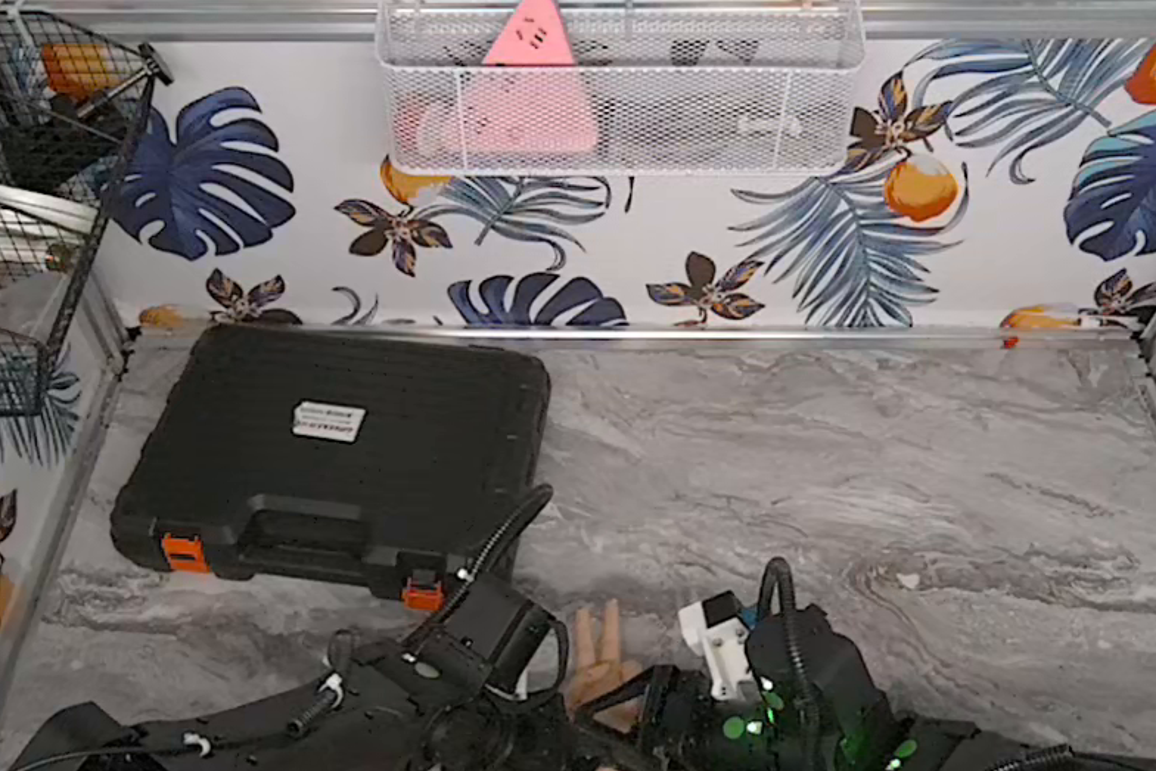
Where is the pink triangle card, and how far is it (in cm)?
(528, 98), 92.8 cm
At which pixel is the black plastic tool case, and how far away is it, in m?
(372, 454), 1.067 m
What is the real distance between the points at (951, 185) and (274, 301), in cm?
74.9
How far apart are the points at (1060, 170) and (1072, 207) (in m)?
0.053
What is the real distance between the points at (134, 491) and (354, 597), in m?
0.229
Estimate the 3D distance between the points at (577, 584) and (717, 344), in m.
0.394
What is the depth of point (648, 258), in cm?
121.3
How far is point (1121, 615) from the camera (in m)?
1.020
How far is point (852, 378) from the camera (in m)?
1.213
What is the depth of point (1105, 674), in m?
0.980
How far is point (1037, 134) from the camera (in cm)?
107.4
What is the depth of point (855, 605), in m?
1.030
